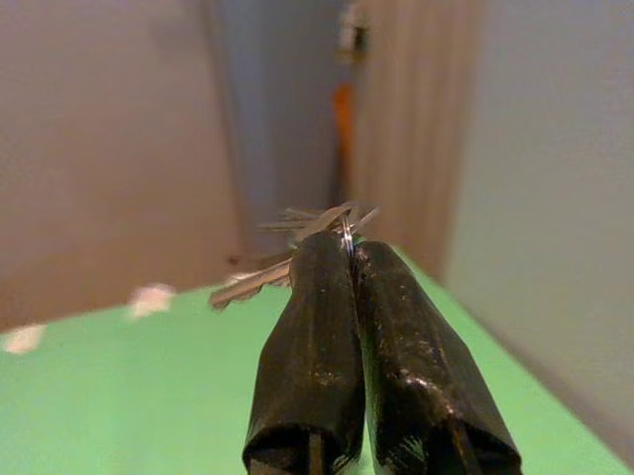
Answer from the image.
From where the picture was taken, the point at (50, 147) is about 35 inches away.
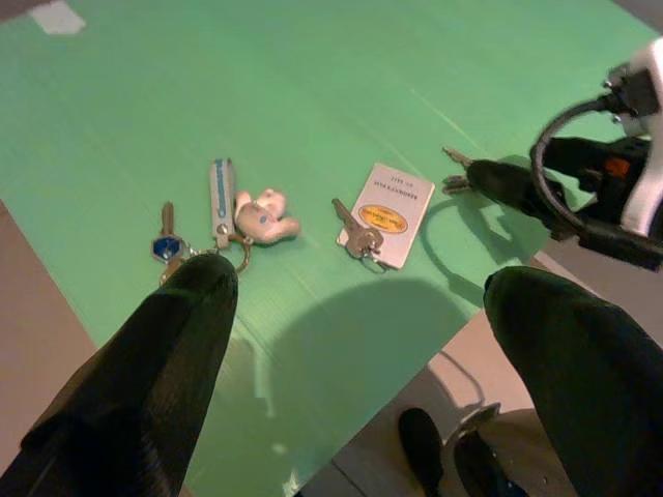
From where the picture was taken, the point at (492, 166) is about 11 inches away.
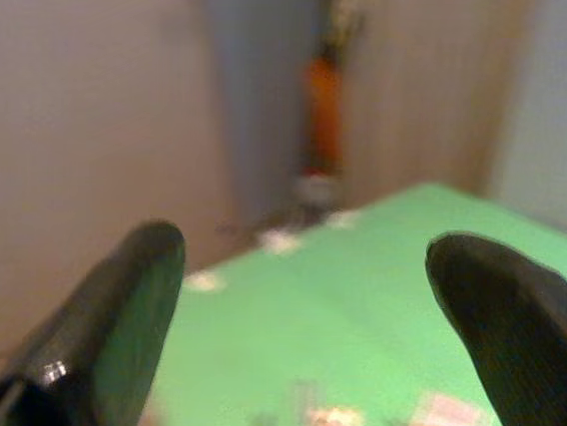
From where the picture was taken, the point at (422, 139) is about 35 inches away.
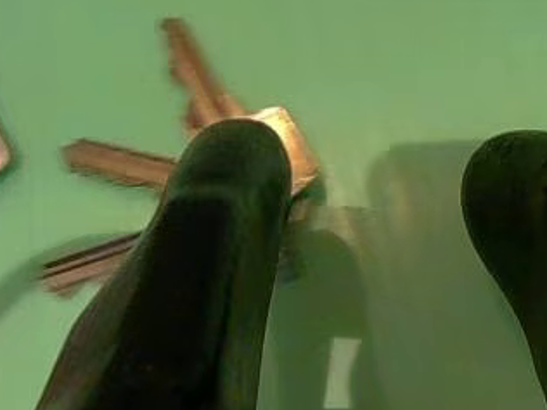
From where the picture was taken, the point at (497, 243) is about 4 inches away.
